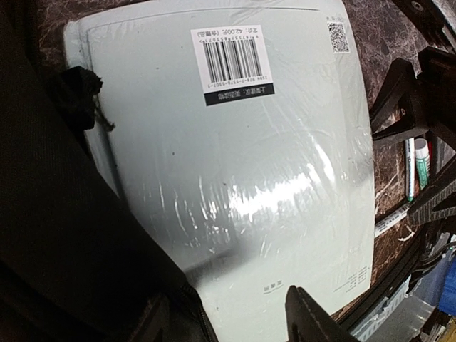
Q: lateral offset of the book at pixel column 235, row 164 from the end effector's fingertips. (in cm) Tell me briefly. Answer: Around 0.3 centimeters to the right.
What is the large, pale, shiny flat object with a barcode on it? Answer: It looks like a book wrapped in clear plastic.
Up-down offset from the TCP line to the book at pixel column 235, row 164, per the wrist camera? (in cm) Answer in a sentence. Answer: Nudge it 4.8 centimeters up.
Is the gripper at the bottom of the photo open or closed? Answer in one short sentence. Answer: The gripper is open.
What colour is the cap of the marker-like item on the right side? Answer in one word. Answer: Green
